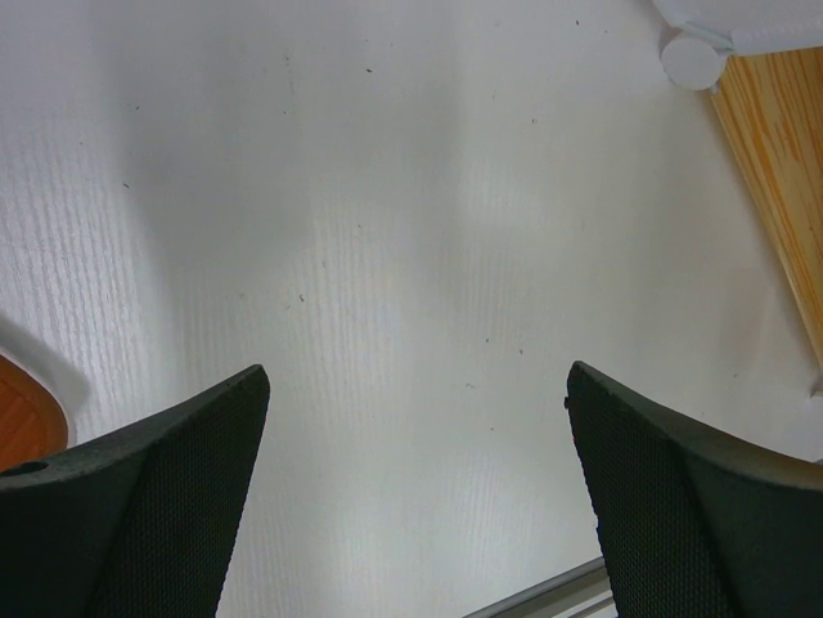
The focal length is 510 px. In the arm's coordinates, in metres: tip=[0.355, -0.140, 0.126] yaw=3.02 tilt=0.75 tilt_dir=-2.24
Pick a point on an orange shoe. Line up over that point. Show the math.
Orange shoe: at (32, 419)
Spot straight below the gripper: (313, 294)
Gap right in the picture ≈ -0.116 m
Gap up in the picture ≈ -0.030 m
Picture right, in the arm's axes = (cos(yaw), sin(yaw)) = (cos(3.02), sin(3.02)) = (-0.993, 0.121)
Picture up, in the arm's axes = (-sin(yaw), cos(yaw)) = (-0.121, -0.993)
Move = gap right * picture right + gap up * picture up = -0.116 * (-0.993, 0.121) + (-0.030) * (-0.121, -0.993) = (0.119, 0.016) m
Target = tip + move = (0.355, -0.140) + (0.119, 0.016) = (0.474, -0.124) m
Length of the move = sqrt(0.119^2 + 0.016^2) = 0.120 m
Lined up to begin with (within 0.02 m)? 0.120 >= 0.02, so no
